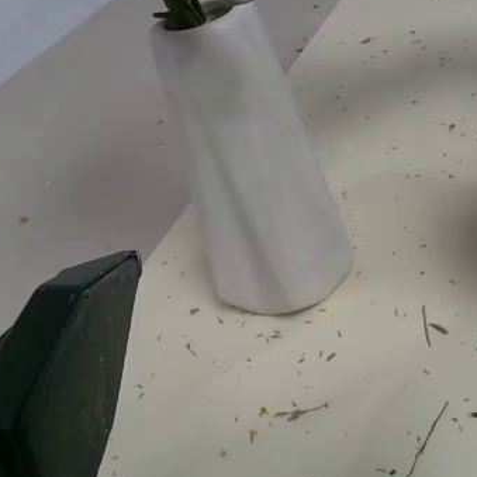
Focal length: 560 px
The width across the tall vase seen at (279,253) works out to 50 mm.
